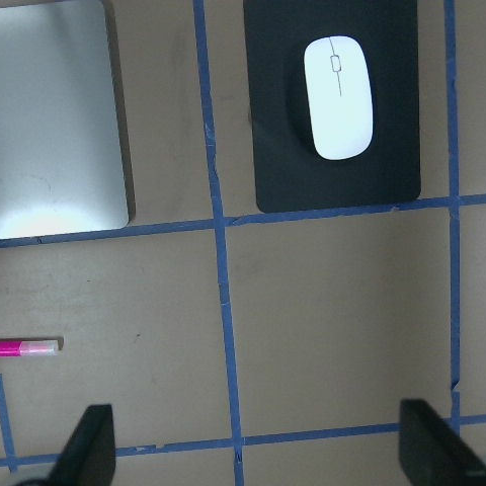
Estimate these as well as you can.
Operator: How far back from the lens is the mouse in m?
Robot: 0.436 metres
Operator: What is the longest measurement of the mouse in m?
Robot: 0.112 metres
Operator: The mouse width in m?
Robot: 0.059 metres
